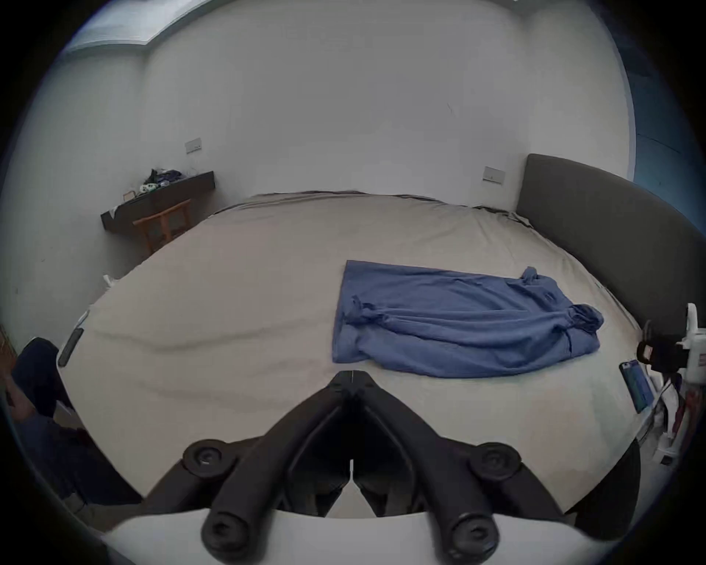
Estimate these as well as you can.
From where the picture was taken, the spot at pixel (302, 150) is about 1144 mm away.
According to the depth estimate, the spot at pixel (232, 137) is 1068 mm from the camera.
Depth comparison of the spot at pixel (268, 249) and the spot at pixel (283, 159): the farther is the spot at pixel (283, 159).
